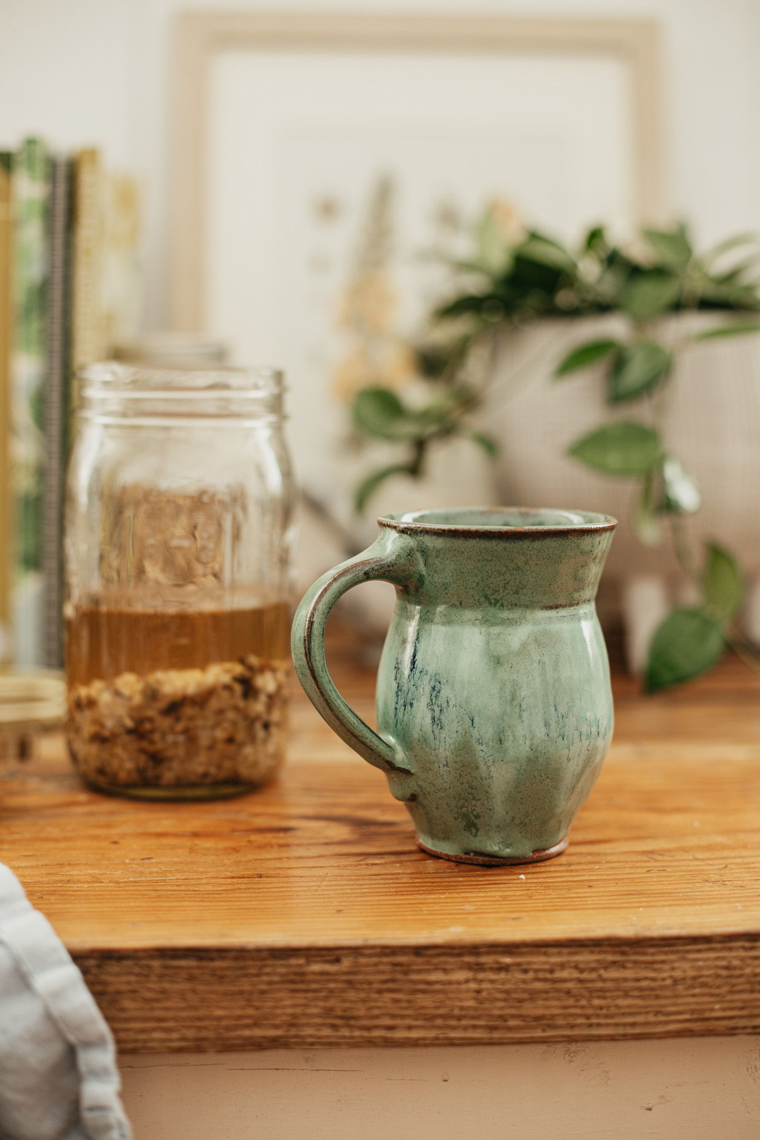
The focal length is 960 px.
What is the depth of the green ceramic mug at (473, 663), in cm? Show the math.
Edges: (453, 508), (455, 859)
Physical span ≈ 14.8 cm
Span in pixels = sqrt((455 - 453)^2 + (859 - 508)^2) = 351 px
Distance from the camera = focal length * physical span / span in pixels = 960 * 14.8 / 351 = 40.5 cm
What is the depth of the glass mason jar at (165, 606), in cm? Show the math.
Edges: (179, 369), (179, 798)
Physical span ≈ 23.1 cm
Span in pixels = 798 - 369 = 429 px
Distance from the camera = focal length * physical span / span in pixels = 960 * 23.1 / 429 = 51.7 cm
